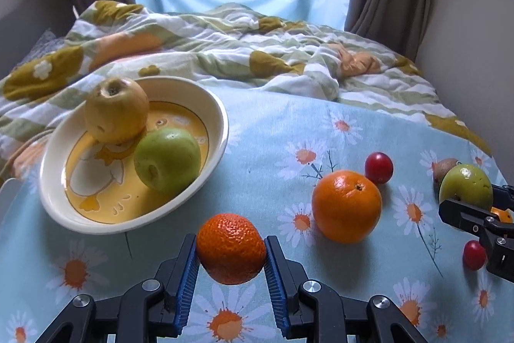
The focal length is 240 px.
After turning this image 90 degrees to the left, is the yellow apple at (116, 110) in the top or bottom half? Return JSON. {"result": "bottom"}
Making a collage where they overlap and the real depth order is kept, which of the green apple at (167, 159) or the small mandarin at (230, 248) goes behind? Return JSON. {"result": "the green apple"}
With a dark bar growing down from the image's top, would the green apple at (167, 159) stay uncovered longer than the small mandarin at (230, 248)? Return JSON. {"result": "no"}
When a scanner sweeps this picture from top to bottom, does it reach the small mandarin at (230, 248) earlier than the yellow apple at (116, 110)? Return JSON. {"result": "no"}
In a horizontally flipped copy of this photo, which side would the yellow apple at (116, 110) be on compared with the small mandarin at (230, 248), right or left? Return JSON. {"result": "right"}
